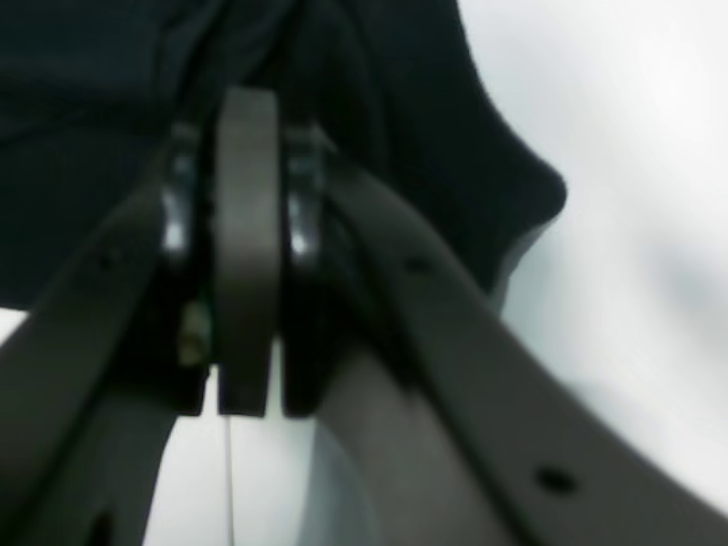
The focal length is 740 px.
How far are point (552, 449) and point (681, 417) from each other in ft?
0.458

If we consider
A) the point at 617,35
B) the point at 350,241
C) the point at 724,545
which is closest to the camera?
the point at 724,545

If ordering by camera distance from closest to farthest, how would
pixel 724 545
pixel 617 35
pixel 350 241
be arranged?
pixel 724 545, pixel 350 241, pixel 617 35

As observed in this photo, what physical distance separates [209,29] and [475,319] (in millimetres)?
139

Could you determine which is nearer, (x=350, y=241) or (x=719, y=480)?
(x=350, y=241)

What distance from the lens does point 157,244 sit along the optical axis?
8.7 centimetres

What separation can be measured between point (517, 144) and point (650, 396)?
6.8 centimetres

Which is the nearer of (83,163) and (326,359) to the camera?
(326,359)

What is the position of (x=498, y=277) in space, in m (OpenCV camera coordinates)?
(0.031, 0.000, 0.184)

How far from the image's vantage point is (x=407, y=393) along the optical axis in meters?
0.075

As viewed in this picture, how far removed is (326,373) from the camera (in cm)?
10.1

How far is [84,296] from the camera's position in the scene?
0.256ft

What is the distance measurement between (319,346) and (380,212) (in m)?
0.020

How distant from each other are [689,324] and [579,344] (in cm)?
2.5

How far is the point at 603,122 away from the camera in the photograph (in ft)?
0.604

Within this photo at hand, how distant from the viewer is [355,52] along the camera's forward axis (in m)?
0.185

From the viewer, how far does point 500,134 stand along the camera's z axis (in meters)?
0.184

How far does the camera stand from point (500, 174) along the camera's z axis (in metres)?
0.184

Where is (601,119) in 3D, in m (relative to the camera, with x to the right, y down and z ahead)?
(0.055, -0.037, 0.184)

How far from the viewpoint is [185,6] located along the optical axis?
0.190m

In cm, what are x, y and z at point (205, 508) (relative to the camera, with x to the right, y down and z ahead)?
(-4.5, 6.6, 21.1)

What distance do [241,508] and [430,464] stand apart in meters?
0.151

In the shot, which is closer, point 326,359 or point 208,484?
point 326,359
